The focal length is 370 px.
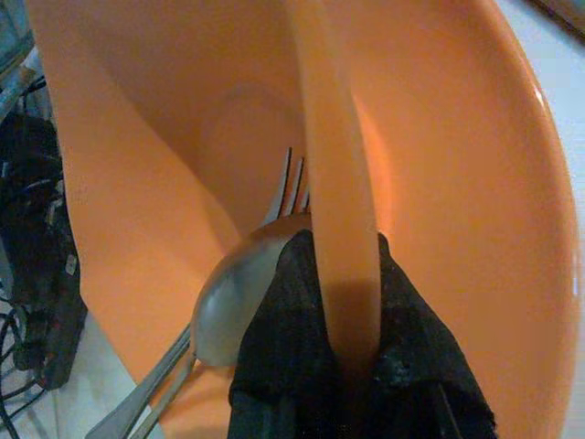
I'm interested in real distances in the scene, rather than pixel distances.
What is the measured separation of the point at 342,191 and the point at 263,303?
0.024 metres

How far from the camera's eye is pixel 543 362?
8.9cm

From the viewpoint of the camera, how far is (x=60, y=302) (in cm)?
36.8

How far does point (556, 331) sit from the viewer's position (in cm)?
8.8

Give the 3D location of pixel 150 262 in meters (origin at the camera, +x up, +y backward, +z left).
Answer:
(-0.021, -0.183, 0.071)

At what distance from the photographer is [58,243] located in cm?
35.4

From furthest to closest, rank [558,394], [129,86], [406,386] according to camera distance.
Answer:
1. [129,86]
2. [558,394]
3. [406,386]

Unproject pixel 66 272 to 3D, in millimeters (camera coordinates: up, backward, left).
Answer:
(-50, -357, 220)

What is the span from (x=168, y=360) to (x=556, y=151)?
0.478ft

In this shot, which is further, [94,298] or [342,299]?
[94,298]

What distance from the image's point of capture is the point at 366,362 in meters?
0.061

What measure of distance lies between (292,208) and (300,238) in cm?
6.9

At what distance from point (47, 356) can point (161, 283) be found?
31.2cm

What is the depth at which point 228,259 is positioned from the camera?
127 millimetres

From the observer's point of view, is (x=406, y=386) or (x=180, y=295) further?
(x=180, y=295)

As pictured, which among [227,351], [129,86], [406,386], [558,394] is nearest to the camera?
[406,386]

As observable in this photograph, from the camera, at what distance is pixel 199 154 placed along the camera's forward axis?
17.6cm

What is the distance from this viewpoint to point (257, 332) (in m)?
0.061

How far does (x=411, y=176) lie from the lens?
12.5cm

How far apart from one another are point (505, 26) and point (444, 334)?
0.240 ft

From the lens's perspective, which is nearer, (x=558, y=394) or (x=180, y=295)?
(x=558, y=394)

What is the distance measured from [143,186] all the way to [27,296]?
0.258 m

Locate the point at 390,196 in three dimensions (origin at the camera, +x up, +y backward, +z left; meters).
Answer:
(0.008, -0.131, -0.034)
